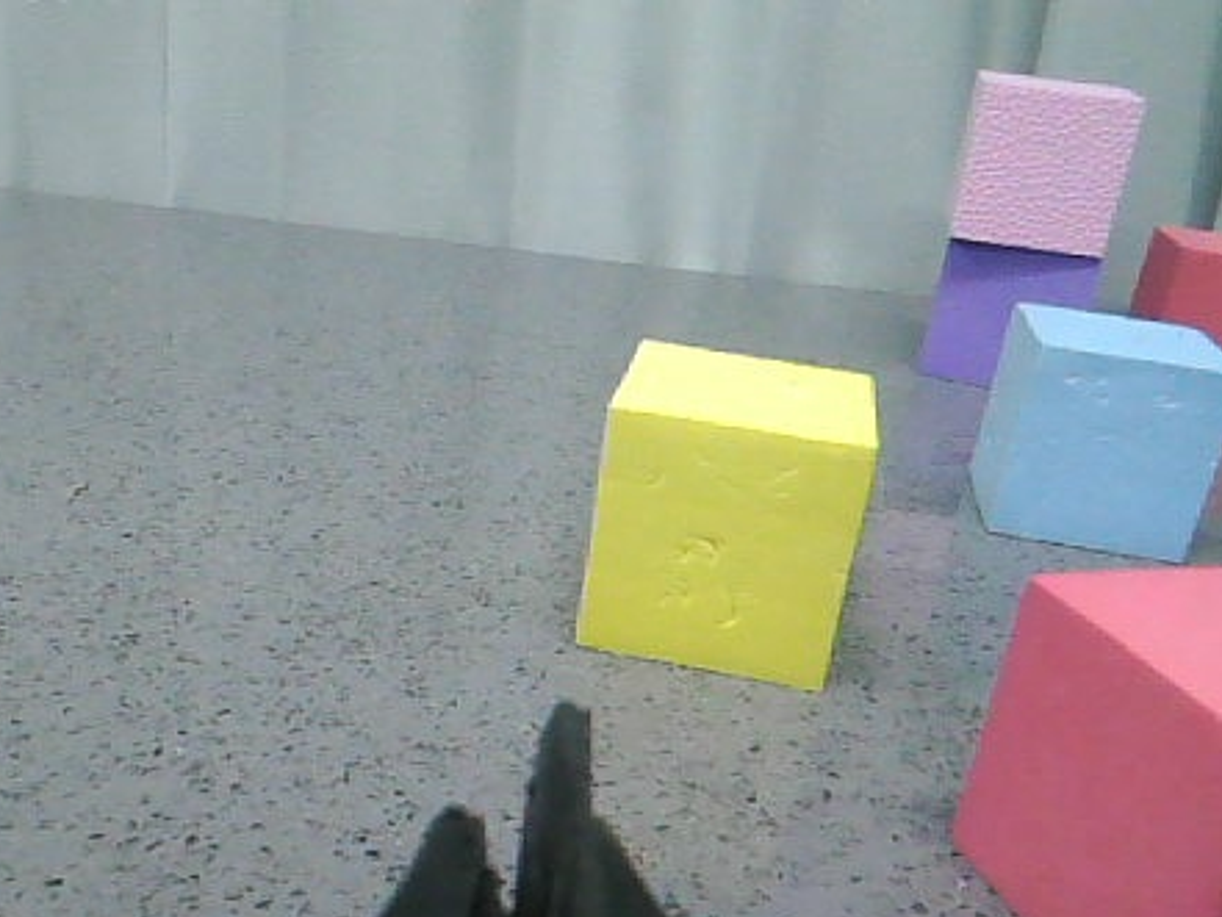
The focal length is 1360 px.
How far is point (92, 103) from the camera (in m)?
0.713
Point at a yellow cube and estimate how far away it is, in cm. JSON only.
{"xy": [727, 508], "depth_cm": 30.6}
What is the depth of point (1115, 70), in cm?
67.9
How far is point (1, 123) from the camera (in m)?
0.720
